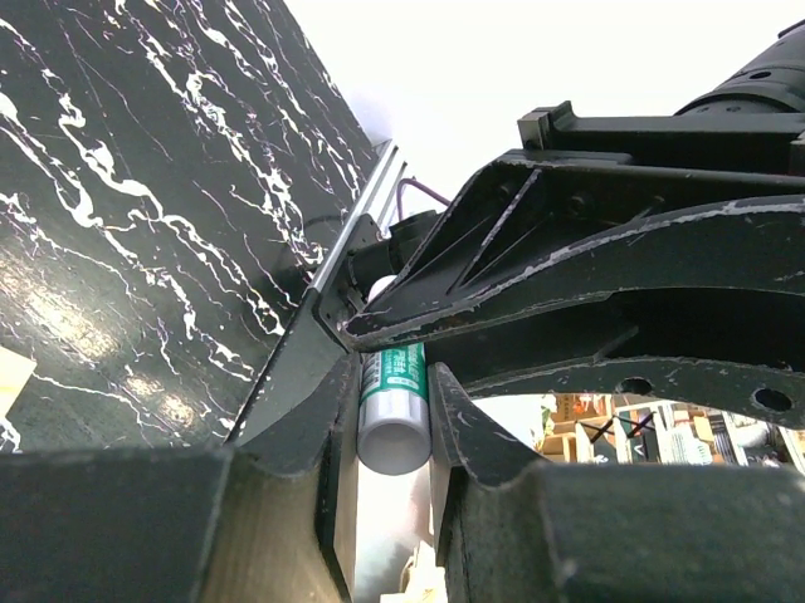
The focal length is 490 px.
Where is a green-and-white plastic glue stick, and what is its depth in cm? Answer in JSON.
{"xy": [394, 402], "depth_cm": 12.2}
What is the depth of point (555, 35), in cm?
64.3
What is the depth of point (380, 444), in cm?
12.1
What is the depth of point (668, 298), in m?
0.139
